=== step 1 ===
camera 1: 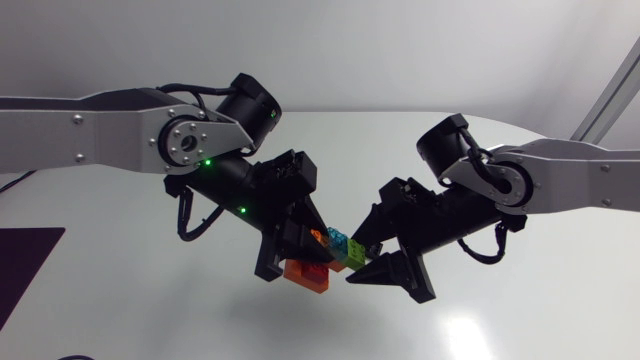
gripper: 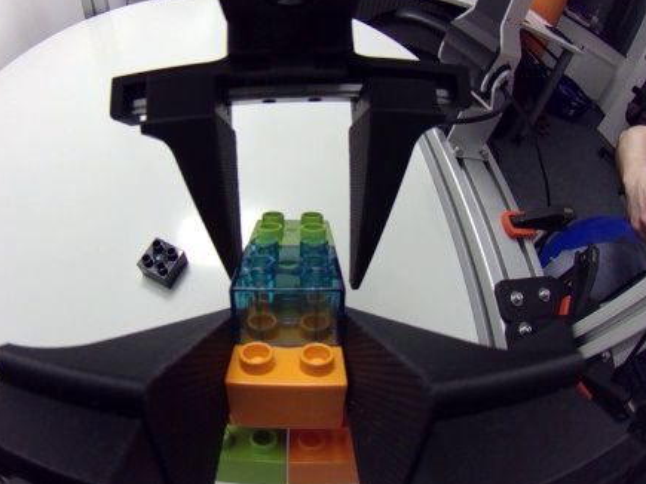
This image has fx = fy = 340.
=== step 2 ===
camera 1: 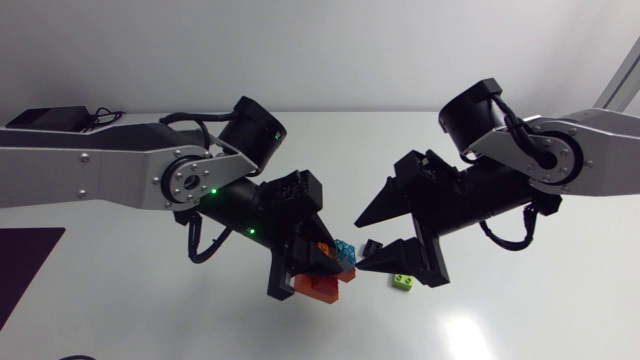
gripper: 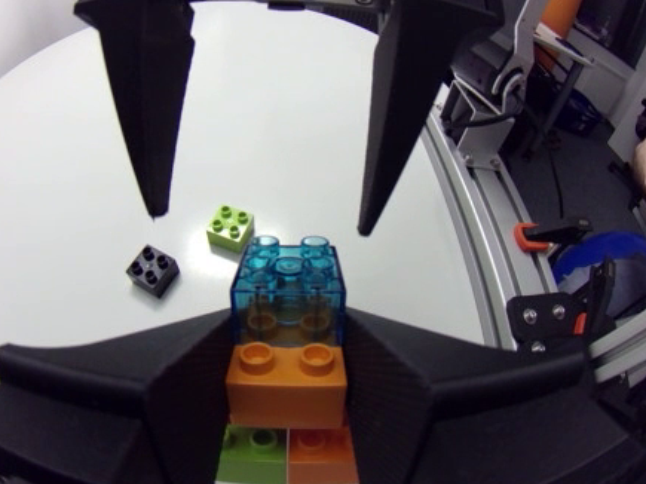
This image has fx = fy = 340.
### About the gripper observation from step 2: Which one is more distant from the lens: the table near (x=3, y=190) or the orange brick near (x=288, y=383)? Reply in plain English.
The table is further.

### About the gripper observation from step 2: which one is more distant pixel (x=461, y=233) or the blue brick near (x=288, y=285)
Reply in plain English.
My answer is pixel (x=461, y=233).

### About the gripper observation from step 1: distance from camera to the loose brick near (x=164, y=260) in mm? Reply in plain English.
261 mm from the camera.

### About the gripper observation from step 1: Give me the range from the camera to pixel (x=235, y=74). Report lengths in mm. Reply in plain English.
Somewhere near 114 mm.

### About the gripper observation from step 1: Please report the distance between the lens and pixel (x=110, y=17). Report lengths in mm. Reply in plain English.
546 mm from the camera.

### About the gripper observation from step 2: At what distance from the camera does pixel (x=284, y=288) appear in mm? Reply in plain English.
Close to 97 mm.

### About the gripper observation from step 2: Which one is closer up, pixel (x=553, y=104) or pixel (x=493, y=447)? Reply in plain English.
Should be pixel (x=493, y=447).

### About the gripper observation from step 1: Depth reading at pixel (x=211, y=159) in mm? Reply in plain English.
Around 117 mm.

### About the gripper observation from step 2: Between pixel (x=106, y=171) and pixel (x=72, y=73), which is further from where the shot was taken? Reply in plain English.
That would be pixel (x=72, y=73).

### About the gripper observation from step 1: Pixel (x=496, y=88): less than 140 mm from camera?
no

